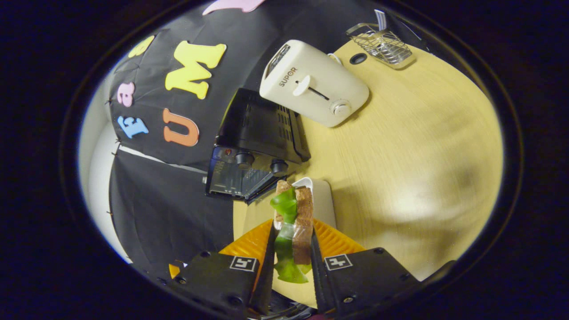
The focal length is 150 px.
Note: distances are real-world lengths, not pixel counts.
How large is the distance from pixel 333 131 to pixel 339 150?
0.149 ft

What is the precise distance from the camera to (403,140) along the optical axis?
128mm

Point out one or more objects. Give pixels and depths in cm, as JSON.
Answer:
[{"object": "oven", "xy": [253, 147], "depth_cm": 21.3}, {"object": "white plate", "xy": [322, 200], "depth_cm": 18.1}]

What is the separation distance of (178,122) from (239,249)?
949mm

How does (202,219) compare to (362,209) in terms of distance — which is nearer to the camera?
(362,209)

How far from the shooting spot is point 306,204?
11.9 centimetres

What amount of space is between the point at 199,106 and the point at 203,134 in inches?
8.64

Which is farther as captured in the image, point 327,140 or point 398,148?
point 327,140

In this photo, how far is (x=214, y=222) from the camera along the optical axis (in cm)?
109.6

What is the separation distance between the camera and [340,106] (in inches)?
6.80

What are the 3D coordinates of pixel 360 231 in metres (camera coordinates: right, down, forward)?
(0.092, 0.095, 0.140)

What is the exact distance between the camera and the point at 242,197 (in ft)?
1.483

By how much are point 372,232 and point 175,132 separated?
3.577 ft

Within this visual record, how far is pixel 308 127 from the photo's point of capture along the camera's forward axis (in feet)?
1.038

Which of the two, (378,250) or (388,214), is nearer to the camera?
(378,250)

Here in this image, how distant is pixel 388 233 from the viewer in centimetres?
10.8

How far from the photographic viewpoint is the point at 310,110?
18.8 cm

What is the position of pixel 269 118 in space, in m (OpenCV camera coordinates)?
(-0.032, -0.103, 0.276)
